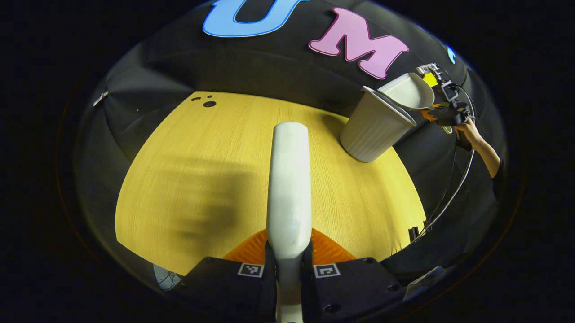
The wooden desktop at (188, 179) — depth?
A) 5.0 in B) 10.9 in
B)
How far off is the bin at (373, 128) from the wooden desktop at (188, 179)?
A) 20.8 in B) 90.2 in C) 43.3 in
A)
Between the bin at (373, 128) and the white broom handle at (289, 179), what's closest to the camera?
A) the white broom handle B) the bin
A)
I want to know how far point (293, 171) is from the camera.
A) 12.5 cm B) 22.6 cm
A)
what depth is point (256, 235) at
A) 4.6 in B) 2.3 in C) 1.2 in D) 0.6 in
A)
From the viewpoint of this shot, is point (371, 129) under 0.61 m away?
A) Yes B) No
A)
